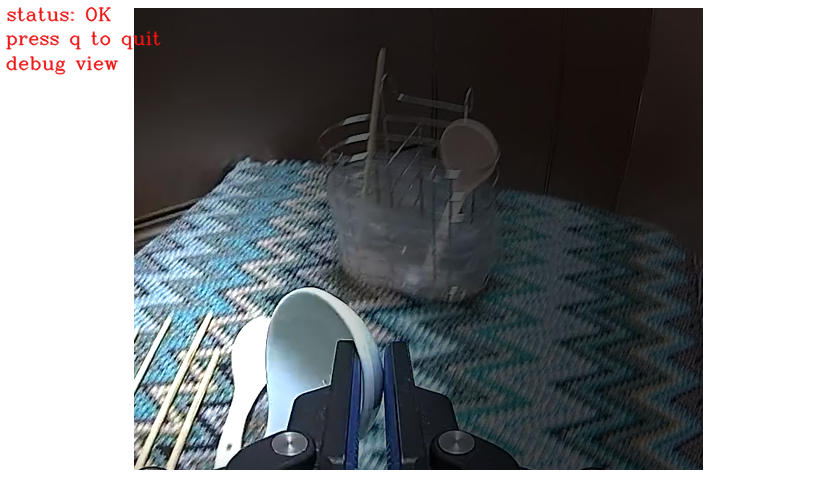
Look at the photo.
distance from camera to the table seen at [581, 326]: 37 cm
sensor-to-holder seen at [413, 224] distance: 35 cm
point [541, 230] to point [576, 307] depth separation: 9 cm
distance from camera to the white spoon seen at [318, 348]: 15 cm
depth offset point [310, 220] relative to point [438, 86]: -21 cm
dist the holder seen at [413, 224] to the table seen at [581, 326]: 17 cm
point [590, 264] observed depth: 43 cm
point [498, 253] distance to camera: 44 cm
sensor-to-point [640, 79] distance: 95 cm
